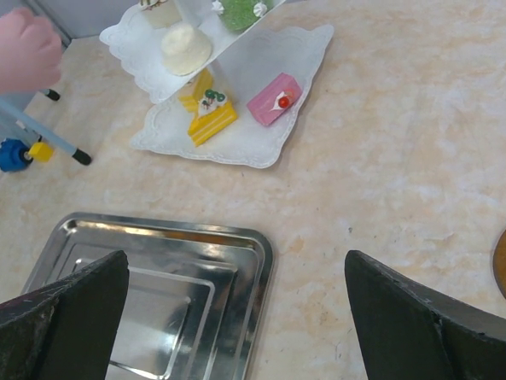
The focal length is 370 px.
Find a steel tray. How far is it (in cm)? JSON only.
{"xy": [201, 265], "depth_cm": 42.4}
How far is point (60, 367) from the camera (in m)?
0.092
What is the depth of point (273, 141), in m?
0.468
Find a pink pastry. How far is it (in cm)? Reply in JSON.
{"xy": [279, 96], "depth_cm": 46.3}
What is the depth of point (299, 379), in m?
0.329
